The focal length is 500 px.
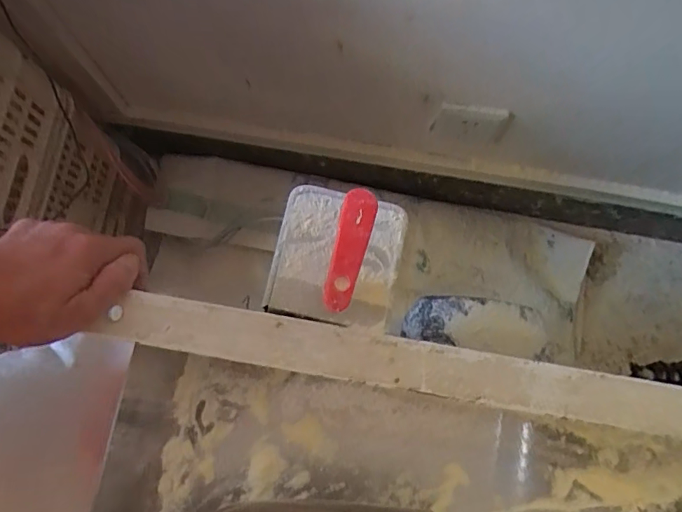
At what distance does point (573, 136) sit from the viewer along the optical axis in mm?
722

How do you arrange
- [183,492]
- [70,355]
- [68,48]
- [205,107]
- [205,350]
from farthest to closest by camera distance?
[205,107]
[68,48]
[70,355]
[183,492]
[205,350]

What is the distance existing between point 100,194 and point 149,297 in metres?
0.576

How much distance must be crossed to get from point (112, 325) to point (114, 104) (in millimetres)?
555

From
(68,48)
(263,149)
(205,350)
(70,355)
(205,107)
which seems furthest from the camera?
(263,149)

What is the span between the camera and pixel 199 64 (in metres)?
0.630

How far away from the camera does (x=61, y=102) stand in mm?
642

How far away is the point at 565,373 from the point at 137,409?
11.92 inches

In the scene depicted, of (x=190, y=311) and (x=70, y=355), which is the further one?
(x=70, y=355)

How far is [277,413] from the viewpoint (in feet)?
1.259

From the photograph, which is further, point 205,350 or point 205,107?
point 205,107

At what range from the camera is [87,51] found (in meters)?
0.665

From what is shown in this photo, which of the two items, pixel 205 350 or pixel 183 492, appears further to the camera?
pixel 183 492

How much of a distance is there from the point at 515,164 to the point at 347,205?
1.833ft

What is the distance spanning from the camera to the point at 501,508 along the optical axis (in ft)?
1.240

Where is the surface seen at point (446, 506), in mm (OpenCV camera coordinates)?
(80, 189, 377)

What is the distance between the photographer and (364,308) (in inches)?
13.85

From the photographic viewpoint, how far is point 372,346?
1.115ft

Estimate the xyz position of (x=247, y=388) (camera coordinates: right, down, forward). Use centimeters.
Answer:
(-7.3, 10.3, 38.6)

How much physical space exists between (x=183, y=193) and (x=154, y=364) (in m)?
0.588

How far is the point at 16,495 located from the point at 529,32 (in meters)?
0.680

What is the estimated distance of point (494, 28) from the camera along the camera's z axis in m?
0.528

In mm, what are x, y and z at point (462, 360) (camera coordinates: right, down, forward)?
(83, 72, 342)
